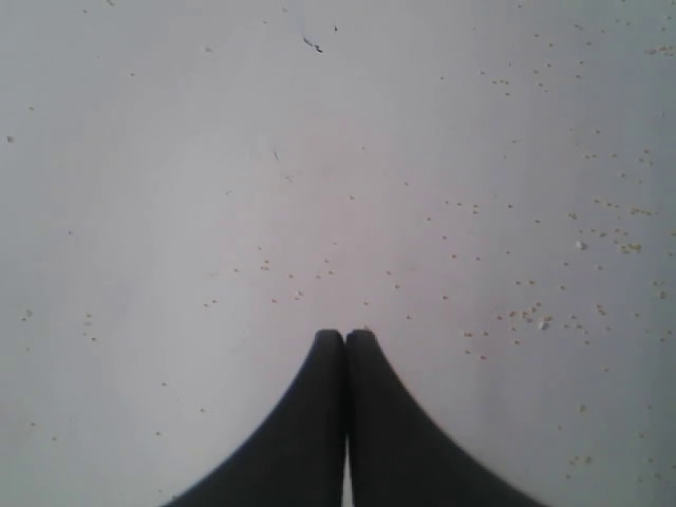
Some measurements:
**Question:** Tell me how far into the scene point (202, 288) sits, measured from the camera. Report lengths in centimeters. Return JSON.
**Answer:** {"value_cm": 30.1}

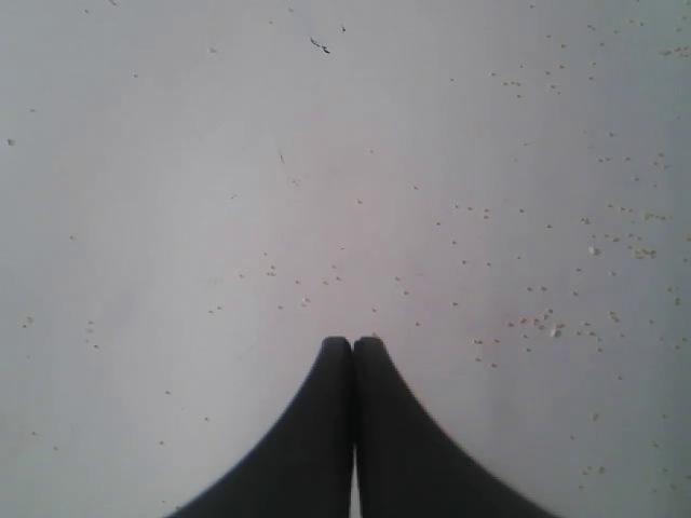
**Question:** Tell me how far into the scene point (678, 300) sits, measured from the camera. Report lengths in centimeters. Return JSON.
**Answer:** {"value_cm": 28.4}

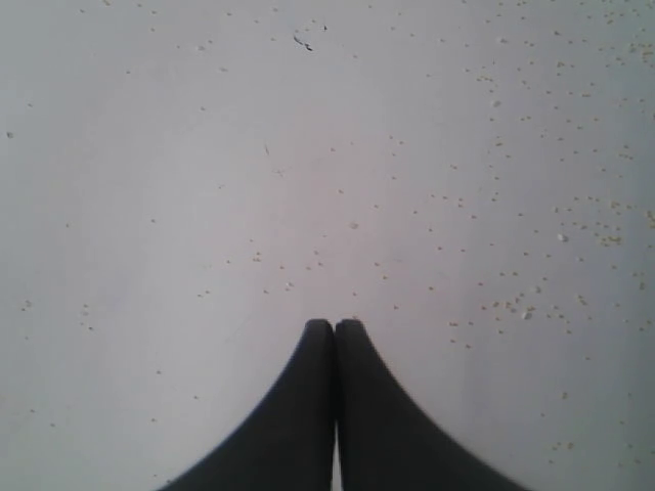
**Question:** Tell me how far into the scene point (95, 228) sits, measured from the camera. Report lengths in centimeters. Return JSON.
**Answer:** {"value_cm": 30.8}

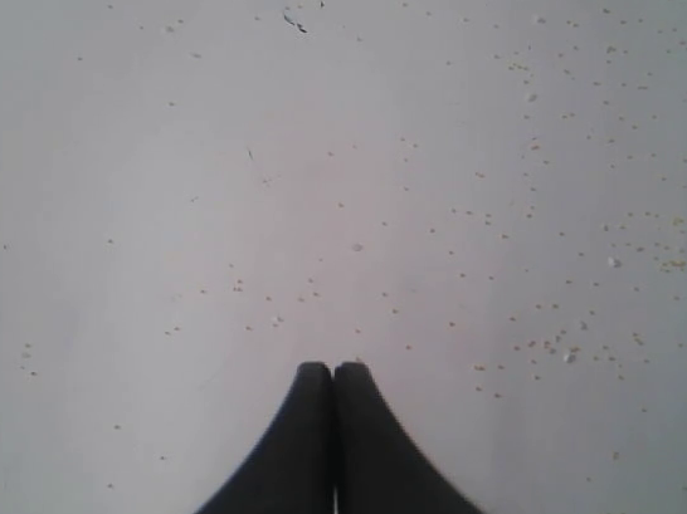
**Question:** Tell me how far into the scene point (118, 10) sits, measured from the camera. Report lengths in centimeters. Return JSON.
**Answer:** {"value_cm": 31.3}

